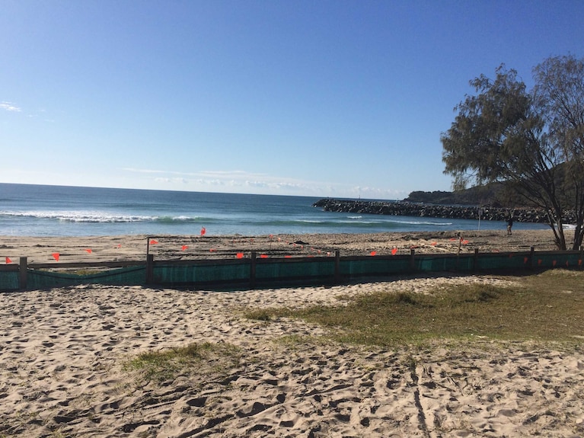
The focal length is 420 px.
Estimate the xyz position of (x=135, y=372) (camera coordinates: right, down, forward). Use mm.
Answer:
(-1960, 1921, 5220)

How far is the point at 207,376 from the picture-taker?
521 cm

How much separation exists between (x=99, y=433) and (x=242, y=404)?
4.63 ft

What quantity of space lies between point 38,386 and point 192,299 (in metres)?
5.10

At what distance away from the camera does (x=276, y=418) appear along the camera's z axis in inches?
168

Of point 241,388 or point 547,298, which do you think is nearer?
point 241,388

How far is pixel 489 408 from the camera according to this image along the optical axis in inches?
180

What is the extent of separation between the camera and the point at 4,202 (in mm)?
70916

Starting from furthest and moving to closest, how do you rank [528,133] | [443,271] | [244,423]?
1. [528,133]
2. [443,271]
3. [244,423]

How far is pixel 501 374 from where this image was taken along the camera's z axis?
18.0ft

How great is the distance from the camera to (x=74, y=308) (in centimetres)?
838

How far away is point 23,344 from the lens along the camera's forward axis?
6.14 metres

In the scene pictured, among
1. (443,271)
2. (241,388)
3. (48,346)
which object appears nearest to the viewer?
(241,388)

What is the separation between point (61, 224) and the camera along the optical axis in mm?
39726

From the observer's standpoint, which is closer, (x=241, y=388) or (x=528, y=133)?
(x=241, y=388)

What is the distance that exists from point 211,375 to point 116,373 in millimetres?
1170

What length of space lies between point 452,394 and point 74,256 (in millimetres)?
19064

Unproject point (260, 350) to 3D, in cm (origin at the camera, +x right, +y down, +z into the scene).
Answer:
(-47, 196, 628)

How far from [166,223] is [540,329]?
4332 cm

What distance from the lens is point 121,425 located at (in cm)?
403

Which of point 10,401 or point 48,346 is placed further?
point 48,346

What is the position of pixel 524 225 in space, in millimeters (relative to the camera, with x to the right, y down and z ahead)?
(32541, 866, 60325)

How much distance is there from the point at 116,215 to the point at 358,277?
46.8 m
